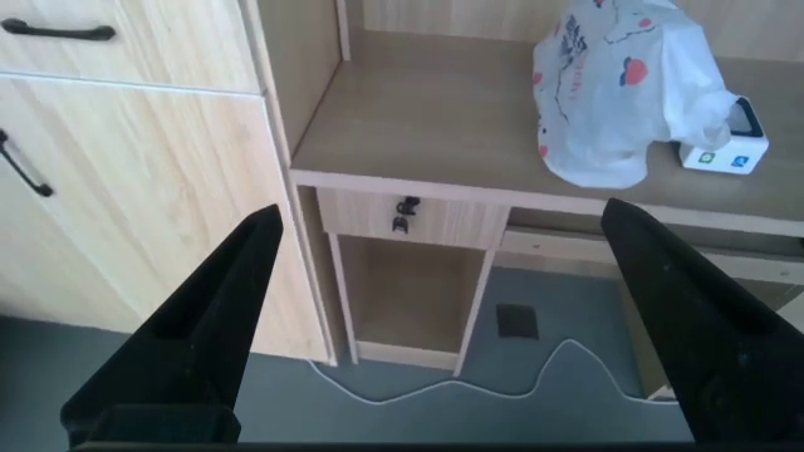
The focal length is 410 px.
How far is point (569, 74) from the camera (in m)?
0.477
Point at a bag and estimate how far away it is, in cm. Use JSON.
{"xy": [630, 89], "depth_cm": 41.6}
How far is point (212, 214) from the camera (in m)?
0.610
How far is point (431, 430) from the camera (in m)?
0.924
